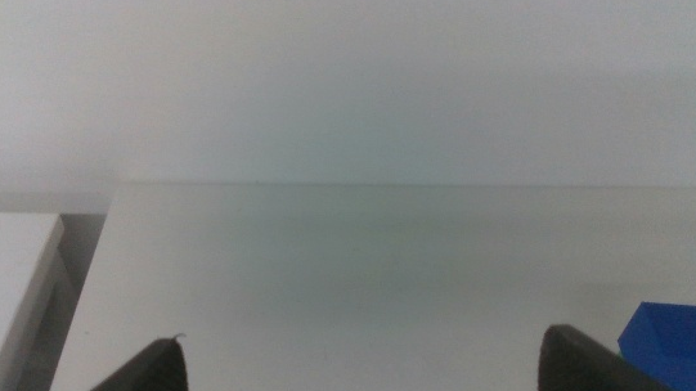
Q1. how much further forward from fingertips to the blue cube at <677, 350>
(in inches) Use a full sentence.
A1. The forward offset of the blue cube at <677, 350> from the gripper's fingertips along the tool axis is 9.9 inches.

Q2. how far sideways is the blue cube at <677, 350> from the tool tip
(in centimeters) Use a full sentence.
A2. Centering the tool tip on the blue cube at <677, 350> calls for a sideways translation of 23.4 centimeters to the right.

